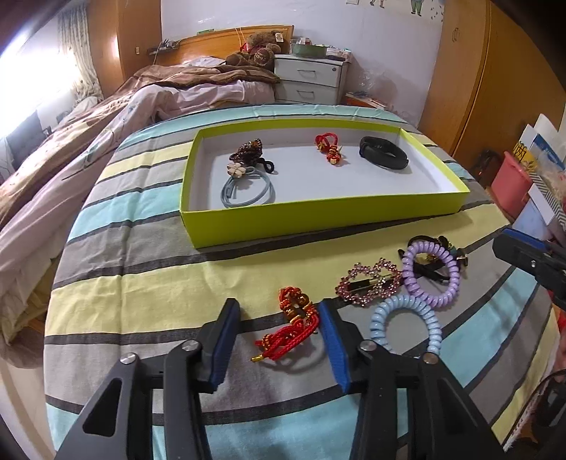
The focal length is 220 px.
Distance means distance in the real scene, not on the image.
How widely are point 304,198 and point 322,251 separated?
0.05 m

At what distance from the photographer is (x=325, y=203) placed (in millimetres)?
135

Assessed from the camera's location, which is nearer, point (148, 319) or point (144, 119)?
point (148, 319)

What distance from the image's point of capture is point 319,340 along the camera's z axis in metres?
0.11

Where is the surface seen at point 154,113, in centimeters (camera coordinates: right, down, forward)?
(-42.2, -44.9, 53.3)

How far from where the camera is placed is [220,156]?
223 millimetres

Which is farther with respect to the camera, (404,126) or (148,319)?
(404,126)

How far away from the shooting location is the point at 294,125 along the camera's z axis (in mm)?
231

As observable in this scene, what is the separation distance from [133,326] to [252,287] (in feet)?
0.27

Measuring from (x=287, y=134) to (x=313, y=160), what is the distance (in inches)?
2.04

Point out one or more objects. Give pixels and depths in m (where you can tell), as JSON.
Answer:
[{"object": "cream flower", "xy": [247, 189], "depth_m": 0.185}, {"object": "pale blue spiral hair tie", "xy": [406, 323]}, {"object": "brown beaded clip", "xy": [247, 151], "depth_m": 0.190}, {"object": "striped cloth-covered table", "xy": [142, 282], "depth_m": 0.126}, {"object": "pink rhinestone hair clip", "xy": [367, 282], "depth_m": 0.128}, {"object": "small red knotted ornament", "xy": [328, 147], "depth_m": 0.224}]

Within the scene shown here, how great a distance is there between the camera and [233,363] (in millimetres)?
104

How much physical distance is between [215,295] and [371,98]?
1.69 meters

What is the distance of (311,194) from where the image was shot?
0.18 m

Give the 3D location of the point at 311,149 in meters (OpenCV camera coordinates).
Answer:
(0.036, -0.114, 0.234)

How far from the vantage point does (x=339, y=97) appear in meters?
1.05

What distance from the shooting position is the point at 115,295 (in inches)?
4.58

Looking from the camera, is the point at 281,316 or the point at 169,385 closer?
the point at 169,385
